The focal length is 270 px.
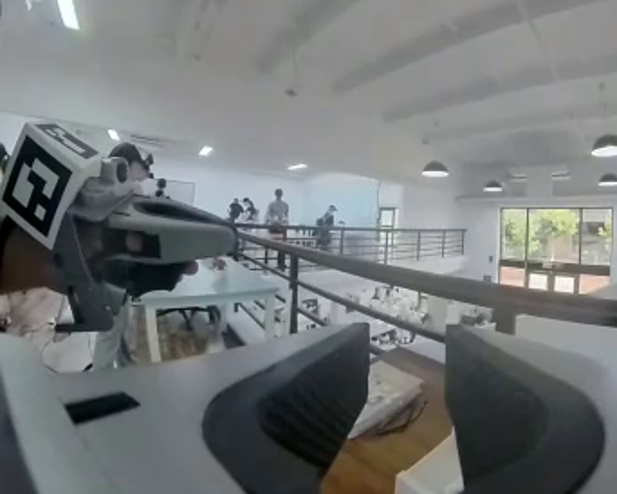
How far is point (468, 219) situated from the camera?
5.998 m

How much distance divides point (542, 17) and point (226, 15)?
4.200m

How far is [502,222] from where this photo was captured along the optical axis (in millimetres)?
5650

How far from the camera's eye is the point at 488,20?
2162 millimetres

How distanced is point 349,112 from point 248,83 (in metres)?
2.196

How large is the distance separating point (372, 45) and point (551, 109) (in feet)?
12.882

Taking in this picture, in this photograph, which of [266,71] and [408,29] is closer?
[408,29]

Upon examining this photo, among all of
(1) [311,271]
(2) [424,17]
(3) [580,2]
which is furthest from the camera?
(1) [311,271]

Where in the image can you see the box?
(444, 478)

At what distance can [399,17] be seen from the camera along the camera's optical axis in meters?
2.626

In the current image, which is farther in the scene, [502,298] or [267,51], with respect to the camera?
[267,51]

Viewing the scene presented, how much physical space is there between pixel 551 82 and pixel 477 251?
4417 mm

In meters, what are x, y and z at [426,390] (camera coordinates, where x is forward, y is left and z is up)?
(0.740, -0.320, -0.445)

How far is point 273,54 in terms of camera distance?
156.89 inches

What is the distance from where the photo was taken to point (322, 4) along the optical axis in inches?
105.02

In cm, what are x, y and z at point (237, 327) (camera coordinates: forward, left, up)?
(297.8, 75.3, -83.2)

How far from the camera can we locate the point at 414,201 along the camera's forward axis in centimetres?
587.7

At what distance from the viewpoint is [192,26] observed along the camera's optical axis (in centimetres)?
301.7
